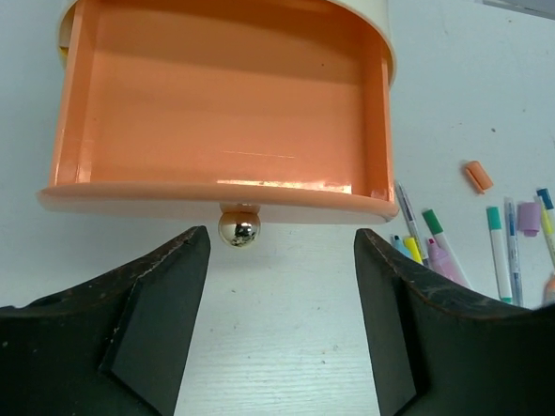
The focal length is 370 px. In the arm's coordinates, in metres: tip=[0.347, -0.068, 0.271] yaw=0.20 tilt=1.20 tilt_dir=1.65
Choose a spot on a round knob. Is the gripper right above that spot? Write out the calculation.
Round knob: at (238, 227)
Going straight down, the gripper lands at: (218, 278)
Error right in the picture ≈ -0.010 m (measured in the arm's xy plane; from this camera angle, the point appears right of the landing spot)
Error up in the picture ≈ 0.011 m
Picture right, in the arm's axes = (cos(yaw), sin(yaw)) = (cos(0.20), sin(0.20)) = (0.980, 0.199)
Picture up, in the arm's axes = (-sin(yaw), cos(yaw)) = (-0.199, 0.980)
Move = error right * picture right + error up * picture up = -0.010 * (0.980, 0.199) + 0.011 * (-0.199, 0.980) = (-0.012, 0.009) m
New position = tip + move = (0.347, -0.068) + (-0.012, 0.009) = (0.335, -0.059) m
Distance to move = sqrt((-0.012)^2 + 0.009^2) = 0.015 m
Lined up (within 0.02 m)? 0.015 < 0.02, so yes
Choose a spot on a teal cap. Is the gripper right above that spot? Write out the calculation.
Teal cap: at (493, 214)
Going straight down, the gripper lands at: (218, 278)
Error right in the picture ≈ 0.350 m
Error up in the picture ≈ 0.087 m
Picture right, in the arm's axes = (cos(yaw), sin(yaw)) = (cos(0.20), sin(0.20)) = (0.980, 0.199)
Picture up, in the arm's axes = (-sin(yaw), cos(yaw)) = (-0.199, 0.980)
Move = error right * picture right + error up * picture up = 0.350 * (0.980, 0.199) + 0.087 * (-0.199, 0.980) = (0.326, 0.155) m
New position = tip + move = (0.347, -0.068) + (0.326, 0.155) = (0.673, 0.087) m
Distance to move = sqrt(0.326^2 + 0.155^2) = 0.361 m
Lined up (within 0.02 m)? 0.361 >= 0.02, so no
